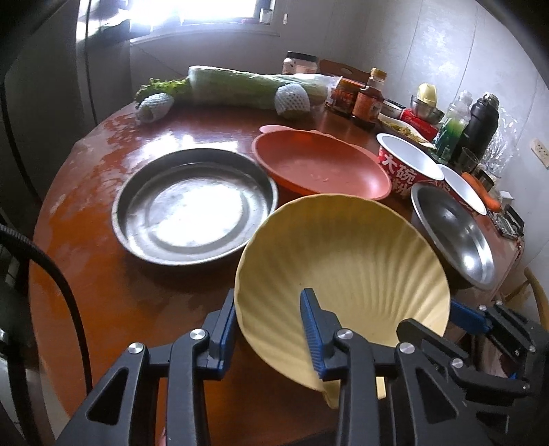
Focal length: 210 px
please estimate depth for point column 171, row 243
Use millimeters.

147 millimeters

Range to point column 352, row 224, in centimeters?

15.9 centimeters

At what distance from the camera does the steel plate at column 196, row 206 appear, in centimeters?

17.3 centimeters

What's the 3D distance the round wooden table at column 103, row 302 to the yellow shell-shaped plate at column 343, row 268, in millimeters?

179 millimeters

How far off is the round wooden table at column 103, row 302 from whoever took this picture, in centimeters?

10.9 centimeters

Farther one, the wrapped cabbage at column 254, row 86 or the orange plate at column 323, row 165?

the wrapped cabbage

